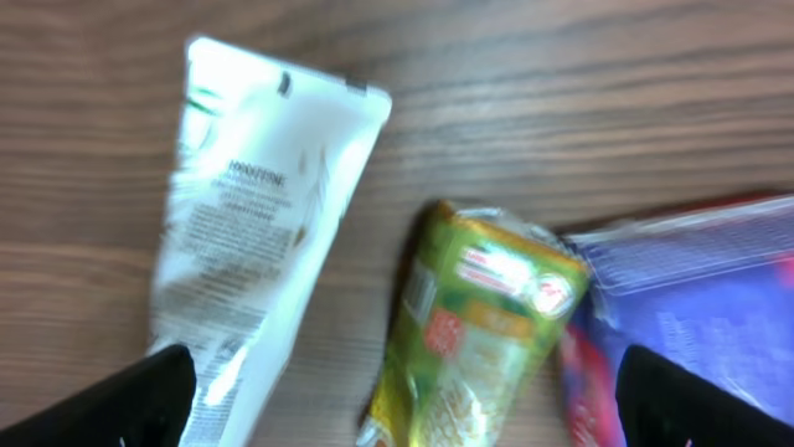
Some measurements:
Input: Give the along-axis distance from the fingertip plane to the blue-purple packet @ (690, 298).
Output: 3.6 centimetres
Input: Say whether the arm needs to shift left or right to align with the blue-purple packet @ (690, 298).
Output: right
